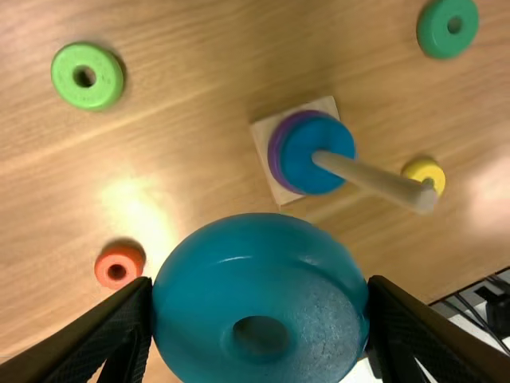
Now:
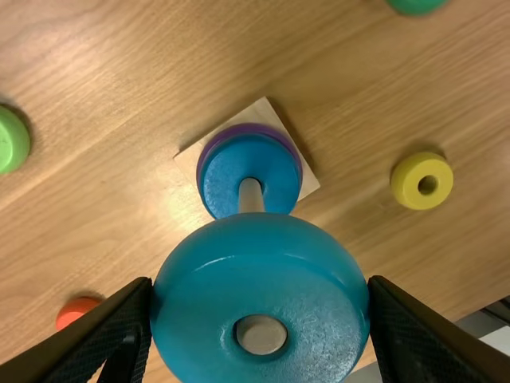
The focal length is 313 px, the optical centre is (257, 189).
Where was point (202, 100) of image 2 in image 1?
[276, 85]
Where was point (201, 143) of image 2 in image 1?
[274, 118]
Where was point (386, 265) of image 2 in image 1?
[383, 249]
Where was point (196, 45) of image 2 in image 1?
[282, 41]
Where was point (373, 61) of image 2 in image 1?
[403, 85]
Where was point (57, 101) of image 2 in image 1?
[156, 59]
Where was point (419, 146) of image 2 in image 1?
[422, 156]
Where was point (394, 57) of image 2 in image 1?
[417, 86]
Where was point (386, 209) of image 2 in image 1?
[391, 202]
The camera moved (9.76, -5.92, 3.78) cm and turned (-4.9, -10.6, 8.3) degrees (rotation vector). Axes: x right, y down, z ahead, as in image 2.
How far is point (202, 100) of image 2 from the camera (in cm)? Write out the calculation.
Match in image 1: (276, 85)
Lens distortion: small
Corrected for the turn = (276, 85) rotated by (4.9, 10.6, -8.3) degrees = (319, 45)
Shift in x = 319 - 202 = 117 px
Pixels from centre = 319 - 257 = 62 px
Depth = (focal length * move right - pixels from centre * move ahead) / shift = (313 * 9.76 - 62 * 3.78) / 117 = (3054.88 - 234.36) / 117 = 2820.52 / 117 = 24.1 cm
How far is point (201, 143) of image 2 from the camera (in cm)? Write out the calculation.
Match in image 1: (274, 118)
Lens distortion: small
Corrected for the turn = (274, 118) rotated by (4.9, 10.6, -8.3) degrees = (321, 81)
Shift in x = 321 - 201 = 120 px
Pixels from centre = 321 - 257 = 64 px
Depth = (focal length * move right - pixels from centre * move ahead) / shift = (313 * 9.76 - 64 * 3.78) / 120 = (3054.88 - 241.92) / 120 = 2812.96 / 120 = 23.4 cm
